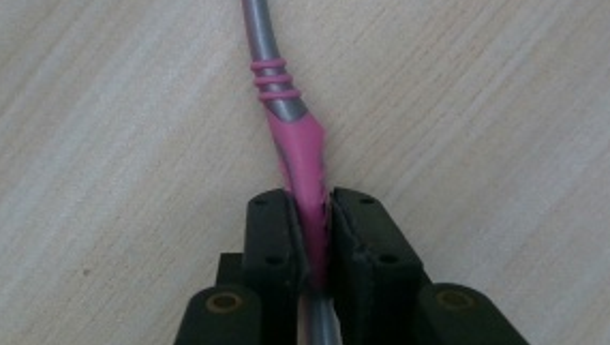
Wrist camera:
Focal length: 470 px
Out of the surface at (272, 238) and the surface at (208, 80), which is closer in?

surface at (272, 238)

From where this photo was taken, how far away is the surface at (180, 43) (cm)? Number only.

11.1

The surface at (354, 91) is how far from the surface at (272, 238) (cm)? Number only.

4.9

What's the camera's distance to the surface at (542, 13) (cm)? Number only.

11.4

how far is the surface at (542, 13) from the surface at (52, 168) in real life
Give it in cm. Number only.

12.3

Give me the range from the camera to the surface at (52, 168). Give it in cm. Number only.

11.0

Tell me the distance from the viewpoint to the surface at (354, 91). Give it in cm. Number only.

11.3

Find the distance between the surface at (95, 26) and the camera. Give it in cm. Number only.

10.9

